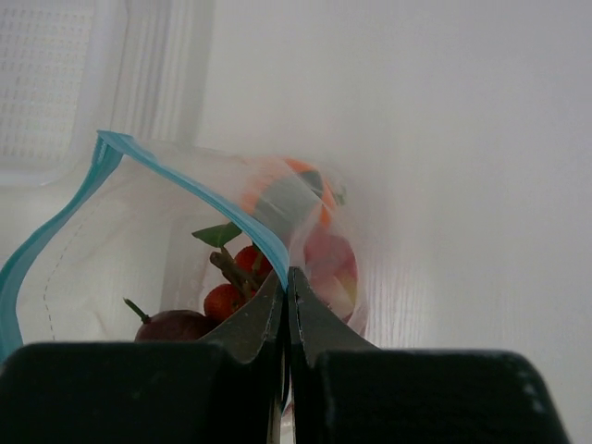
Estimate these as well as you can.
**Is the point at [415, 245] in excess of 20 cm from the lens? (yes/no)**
Yes.

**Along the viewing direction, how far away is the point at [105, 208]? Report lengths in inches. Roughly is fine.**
Approximately 15 in.

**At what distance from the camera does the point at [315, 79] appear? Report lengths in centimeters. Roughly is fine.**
Approximately 40 cm.

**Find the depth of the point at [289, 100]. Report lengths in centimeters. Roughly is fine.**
Approximately 40 cm.

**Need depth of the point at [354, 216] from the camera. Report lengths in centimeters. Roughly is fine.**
Approximately 38 cm.

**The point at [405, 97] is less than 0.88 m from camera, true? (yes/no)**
Yes.

